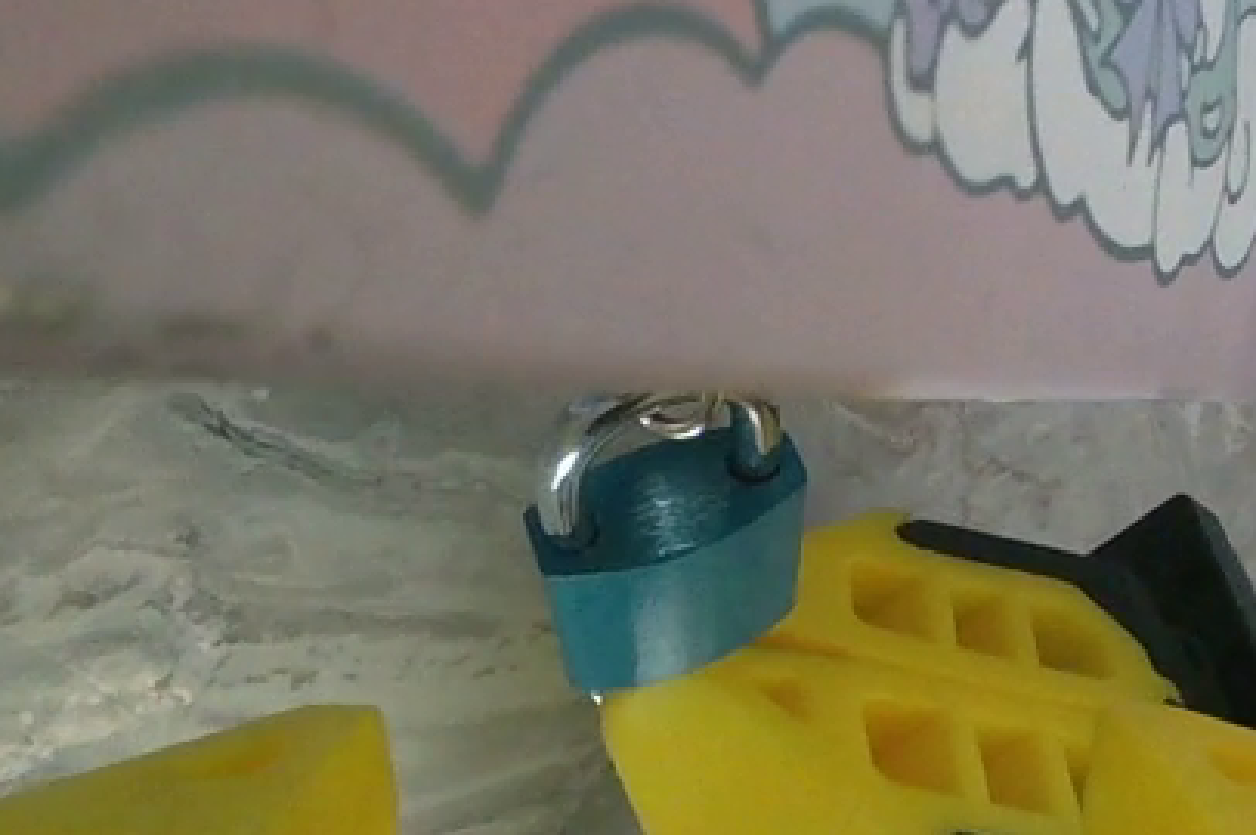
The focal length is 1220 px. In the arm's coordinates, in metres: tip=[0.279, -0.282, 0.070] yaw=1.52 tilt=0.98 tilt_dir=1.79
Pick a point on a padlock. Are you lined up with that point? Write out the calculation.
Padlock: pixel (666, 545)
Spot straight below the gripper: (289, 589)
Gap right in the image ≈ 0.021 m
Gap up in the image ≈ 0.005 m
Image right, in the arm's axes = (cos(yaw), sin(yaw)) = (cos(1.52), sin(1.52)) = (0.051, 0.999)
Image up, in the arm's axes = (-sin(yaw), cos(yaw)) = (-0.999, 0.051)
Move = gap right × image right + gap up × image up = 0.021 × (0.051, 0.999) + 0.005 × (-0.999, 0.051) = (-0.004, 0.021) m
New position = tip + move = (0.279, -0.282) + (-0.004, 0.021) = (0.275, -0.261) m
Length of the move = √((-0.004)² + 0.021²) = 0.021 m
Lined up (within 0.02 m)? 0.021 ≥ 0.02, so no
